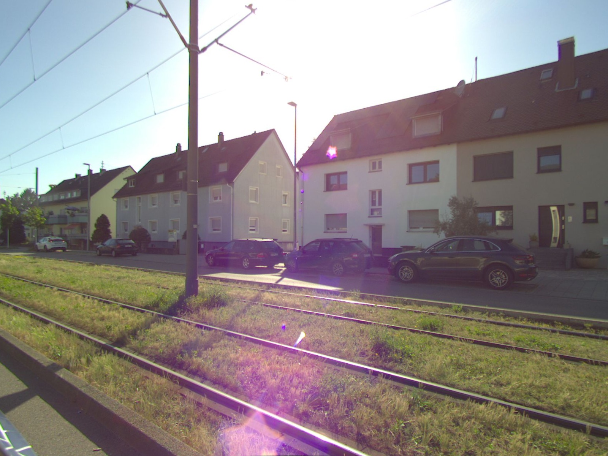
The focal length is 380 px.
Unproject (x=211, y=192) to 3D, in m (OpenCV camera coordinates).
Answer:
(-8.81, -3.28, 35.71)

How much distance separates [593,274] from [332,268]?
382 inches

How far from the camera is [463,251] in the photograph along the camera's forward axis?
39.3 ft

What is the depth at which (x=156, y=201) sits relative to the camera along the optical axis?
41.2m

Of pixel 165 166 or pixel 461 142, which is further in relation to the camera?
pixel 165 166

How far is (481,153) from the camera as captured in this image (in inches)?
814

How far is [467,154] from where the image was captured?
21.1 meters

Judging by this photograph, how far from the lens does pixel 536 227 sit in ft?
62.3

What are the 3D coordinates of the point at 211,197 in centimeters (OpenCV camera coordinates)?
(-880, -283, 3566)

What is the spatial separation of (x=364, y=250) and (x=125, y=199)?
3910cm

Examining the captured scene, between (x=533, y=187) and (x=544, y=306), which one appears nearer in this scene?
(x=544, y=306)

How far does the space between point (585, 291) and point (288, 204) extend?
3043 cm

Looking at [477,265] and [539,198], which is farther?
[539,198]

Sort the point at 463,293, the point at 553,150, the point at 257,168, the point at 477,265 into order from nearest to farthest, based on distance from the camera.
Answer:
the point at 463,293 < the point at 477,265 < the point at 553,150 < the point at 257,168

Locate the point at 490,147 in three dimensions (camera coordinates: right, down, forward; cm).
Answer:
(986, -415, 2043)

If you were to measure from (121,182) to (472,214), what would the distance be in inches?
2060

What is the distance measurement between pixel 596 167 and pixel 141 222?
4098 cm

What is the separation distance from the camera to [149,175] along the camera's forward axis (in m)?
46.5

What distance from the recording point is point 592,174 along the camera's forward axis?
17686mm

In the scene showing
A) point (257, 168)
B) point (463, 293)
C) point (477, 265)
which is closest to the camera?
point (463, 293)

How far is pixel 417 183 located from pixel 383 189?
7.13ft

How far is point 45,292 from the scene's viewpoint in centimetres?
951

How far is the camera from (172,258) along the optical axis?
90.0ft
